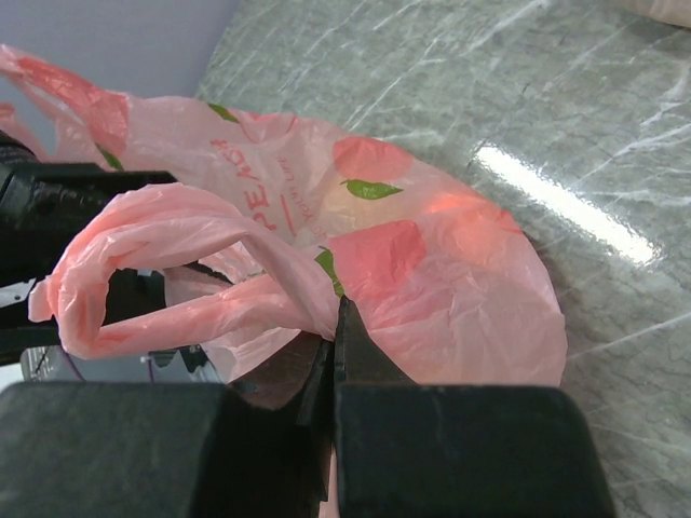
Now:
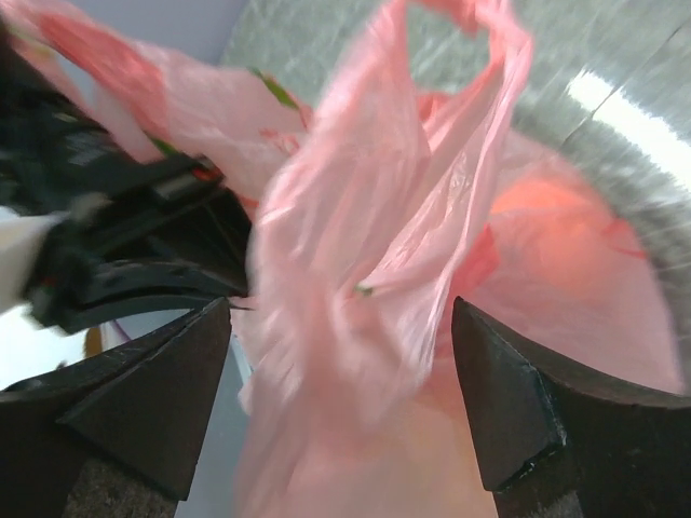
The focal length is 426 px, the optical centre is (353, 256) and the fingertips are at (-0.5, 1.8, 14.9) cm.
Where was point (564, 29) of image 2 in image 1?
[454, 91]
